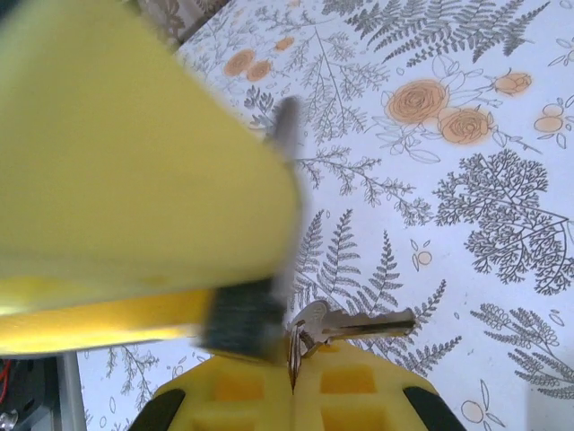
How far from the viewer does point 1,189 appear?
0.028m

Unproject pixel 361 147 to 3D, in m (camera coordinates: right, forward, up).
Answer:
(0.051, 0.245, 0.047)

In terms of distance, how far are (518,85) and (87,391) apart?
0.359 m

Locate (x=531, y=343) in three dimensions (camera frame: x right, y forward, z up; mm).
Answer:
(105, 151, -56)

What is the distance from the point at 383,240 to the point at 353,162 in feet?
0.211

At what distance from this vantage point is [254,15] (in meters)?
0.418

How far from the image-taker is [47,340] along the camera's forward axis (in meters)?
0.067

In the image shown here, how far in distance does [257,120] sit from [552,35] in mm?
219

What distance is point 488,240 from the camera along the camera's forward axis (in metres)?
0.178

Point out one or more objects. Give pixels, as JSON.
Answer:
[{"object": "thin silver key", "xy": [311, 320]}, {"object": "dark padlock", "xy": [242, 321]}]

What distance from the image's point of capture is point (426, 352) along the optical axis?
0.549ft

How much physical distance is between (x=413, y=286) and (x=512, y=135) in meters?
0.106

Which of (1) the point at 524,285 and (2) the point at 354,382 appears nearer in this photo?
(2) the point at 354,382

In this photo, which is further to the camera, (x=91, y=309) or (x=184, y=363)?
(x=184, y=363)

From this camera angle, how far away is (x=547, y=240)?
16.6 cm

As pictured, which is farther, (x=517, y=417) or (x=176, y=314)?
(x=517, y=417)

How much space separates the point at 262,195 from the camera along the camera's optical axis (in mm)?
43

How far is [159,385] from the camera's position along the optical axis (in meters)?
0.227
